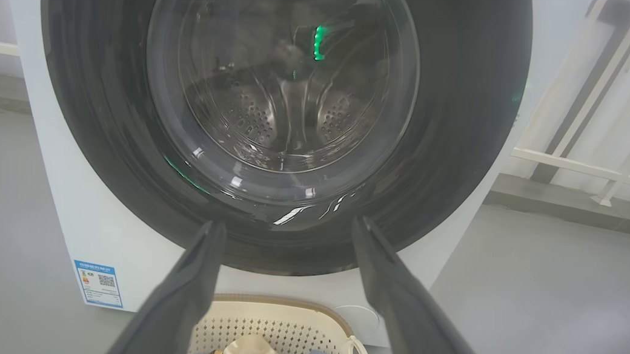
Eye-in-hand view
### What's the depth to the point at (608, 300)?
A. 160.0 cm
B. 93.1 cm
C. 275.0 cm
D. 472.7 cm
B

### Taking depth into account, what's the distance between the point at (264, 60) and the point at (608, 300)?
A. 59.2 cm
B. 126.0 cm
B

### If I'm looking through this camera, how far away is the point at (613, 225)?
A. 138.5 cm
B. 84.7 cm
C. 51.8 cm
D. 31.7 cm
A

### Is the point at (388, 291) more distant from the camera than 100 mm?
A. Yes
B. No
B

